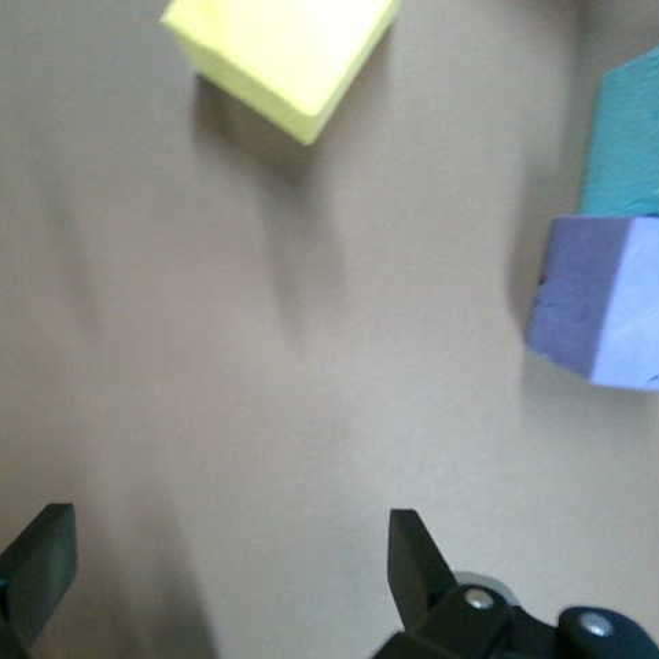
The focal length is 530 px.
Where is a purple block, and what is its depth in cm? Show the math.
Location: (617, 309)
Edge pixels: (615, 217), (615, 385)
Apparent size = 385 - 217 = 168 px
Physical size ≈ 6.0 cm
Distance from the camera = focal length * physical size / apparent size = 530 * 6.0 / 168 = 18.9 cm
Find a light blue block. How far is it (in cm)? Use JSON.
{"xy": [644, 151], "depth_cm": 19.5}
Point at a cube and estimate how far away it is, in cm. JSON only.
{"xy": [287, 55], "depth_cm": 17.0}
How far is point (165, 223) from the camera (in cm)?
24.3
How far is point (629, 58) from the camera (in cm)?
22.1
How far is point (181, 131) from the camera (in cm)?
23.4
